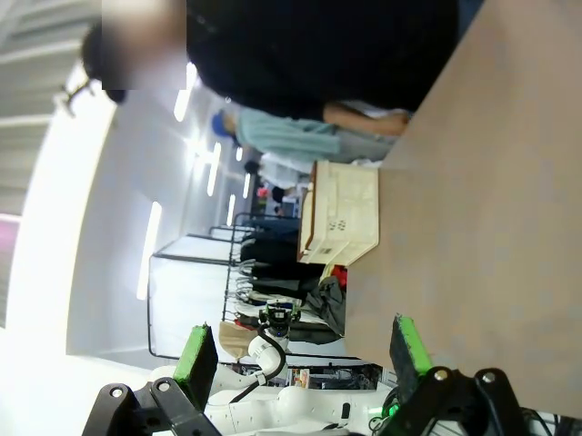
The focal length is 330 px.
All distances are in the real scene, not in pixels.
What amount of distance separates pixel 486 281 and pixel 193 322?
2.147 meters

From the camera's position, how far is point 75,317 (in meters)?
1.779

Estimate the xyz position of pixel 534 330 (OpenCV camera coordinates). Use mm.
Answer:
(283, 121, 307)

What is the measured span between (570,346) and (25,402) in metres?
2.608

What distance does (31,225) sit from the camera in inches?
71.74

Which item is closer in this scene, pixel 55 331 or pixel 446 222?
pixel 446 222

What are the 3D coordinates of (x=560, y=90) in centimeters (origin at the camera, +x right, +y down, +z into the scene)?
(31.0, -15.7, 27.4)

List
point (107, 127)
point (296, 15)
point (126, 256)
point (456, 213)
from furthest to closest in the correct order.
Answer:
point (126, 256) → point (107, 127) → point (296, 15) → point (456, 213)

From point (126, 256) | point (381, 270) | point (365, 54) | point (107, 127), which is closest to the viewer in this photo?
point (365, 54)

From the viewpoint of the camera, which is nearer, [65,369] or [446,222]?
[446,222]

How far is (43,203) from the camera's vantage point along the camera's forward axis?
188.0 cm

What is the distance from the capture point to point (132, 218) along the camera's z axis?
8.025 ft

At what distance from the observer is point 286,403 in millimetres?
862

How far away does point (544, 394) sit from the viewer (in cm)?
26.2

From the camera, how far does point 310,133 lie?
193.8 cm

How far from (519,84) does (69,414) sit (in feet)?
8.014

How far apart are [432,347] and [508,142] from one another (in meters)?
0.381

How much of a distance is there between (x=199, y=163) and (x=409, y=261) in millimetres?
3201

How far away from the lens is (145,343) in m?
2.459

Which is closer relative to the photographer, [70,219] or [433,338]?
[433,338]

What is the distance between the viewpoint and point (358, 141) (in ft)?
6.490

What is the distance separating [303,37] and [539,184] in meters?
0.547

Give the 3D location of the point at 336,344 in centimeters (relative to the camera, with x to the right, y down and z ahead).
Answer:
(25.4, 66.8, 181.0)
